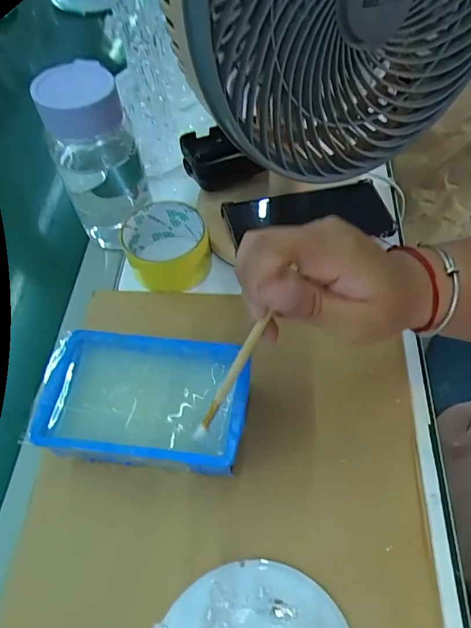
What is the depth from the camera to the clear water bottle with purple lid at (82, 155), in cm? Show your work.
Opposite edges: (59, 65), (122, 250)
Physical size across the view ≈ 18.8 cm
Size in pixels = √((122 − 59)² + (250 − 65)²) = 195 px
Focal length ≈ 430 px
Distance = focal length × physical size / size in pixels = 430 × 18.8 / 195 = 41.5 cm
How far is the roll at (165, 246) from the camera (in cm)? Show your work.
Opposite edges: (165, 200), (165, 292)
Physical size across the view ≈ 9.1 cm
Size in pixels = 292 − 200 = 92 px
Distance = focal length × physical size / size in pixels = 430 × 9.1 / 92 = 42.5 cm
